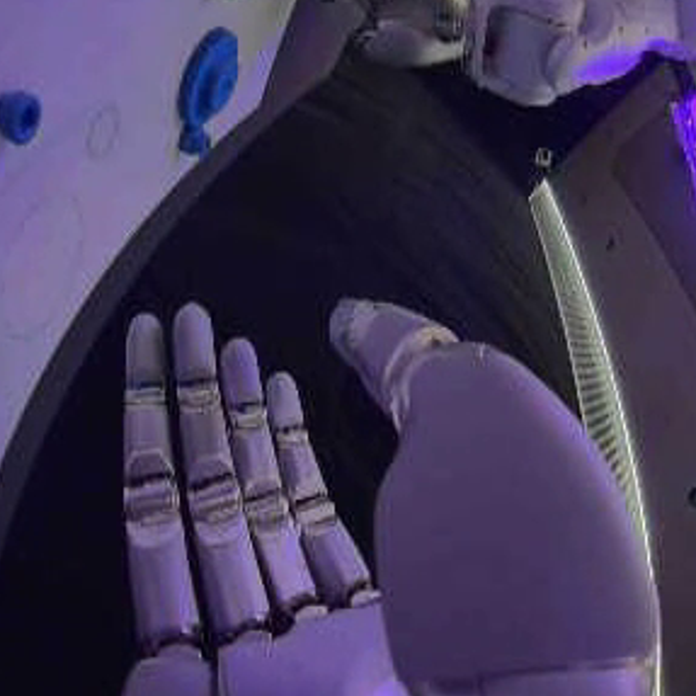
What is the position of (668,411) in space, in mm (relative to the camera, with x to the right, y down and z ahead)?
(1686, 194, 1180)

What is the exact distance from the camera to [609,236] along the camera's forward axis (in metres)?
1.954

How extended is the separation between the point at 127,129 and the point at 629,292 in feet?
8.192

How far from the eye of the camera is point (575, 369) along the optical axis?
1948 mm

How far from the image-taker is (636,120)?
1.875 metres

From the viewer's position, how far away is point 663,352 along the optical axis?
1308 mm

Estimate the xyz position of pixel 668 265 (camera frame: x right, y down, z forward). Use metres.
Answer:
(1.938, -0.511, 1.395)

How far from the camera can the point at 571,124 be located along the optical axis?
2546mm

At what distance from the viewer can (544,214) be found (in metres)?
2.842

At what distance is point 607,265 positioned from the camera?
191.3cm

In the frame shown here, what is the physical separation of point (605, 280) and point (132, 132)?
266.0 centimetres

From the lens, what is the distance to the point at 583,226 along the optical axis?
7.455 feet

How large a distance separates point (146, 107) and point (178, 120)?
0.155 ft

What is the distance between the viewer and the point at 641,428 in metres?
1.313

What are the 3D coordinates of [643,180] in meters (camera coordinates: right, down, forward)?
(2.129, -1.117, 1.712)
